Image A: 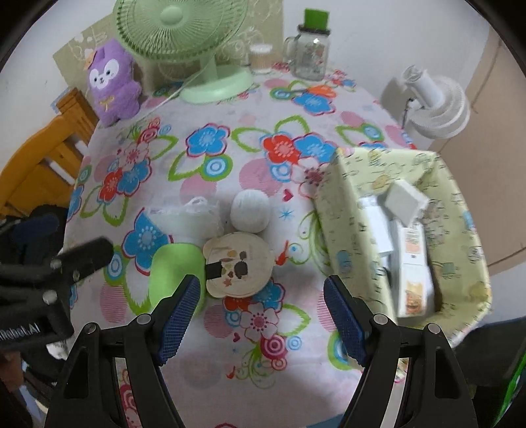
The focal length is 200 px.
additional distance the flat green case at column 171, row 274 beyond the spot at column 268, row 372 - 39 mm
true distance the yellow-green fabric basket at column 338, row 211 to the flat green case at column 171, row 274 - 192 mm
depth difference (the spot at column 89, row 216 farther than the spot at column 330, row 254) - 53 mm
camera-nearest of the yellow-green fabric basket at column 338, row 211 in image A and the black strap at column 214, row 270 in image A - The yellow-green fabric basket
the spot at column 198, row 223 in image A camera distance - 208 mm
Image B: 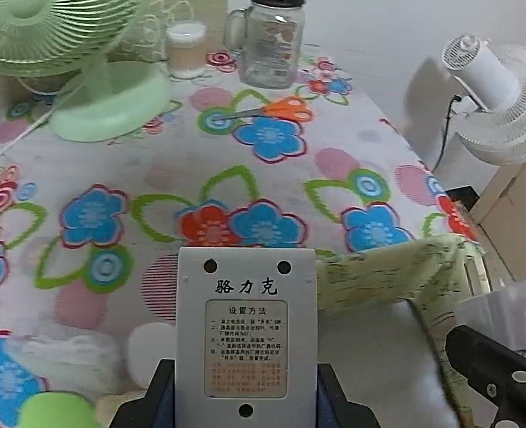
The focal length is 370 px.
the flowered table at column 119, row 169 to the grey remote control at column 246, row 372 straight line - 340 mm
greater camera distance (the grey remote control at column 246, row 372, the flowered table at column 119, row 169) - The flowered table
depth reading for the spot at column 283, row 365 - 101 mm
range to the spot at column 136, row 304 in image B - 292 mm
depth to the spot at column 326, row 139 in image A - 296 mm
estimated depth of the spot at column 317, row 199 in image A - 227 mm
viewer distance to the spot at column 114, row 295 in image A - 210 mm
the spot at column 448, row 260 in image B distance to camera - 250 mm
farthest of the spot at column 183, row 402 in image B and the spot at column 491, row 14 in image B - The spot at column 491, row 14 in image B
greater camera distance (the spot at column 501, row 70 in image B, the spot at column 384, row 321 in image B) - The spot at column 501, row 70 in image B
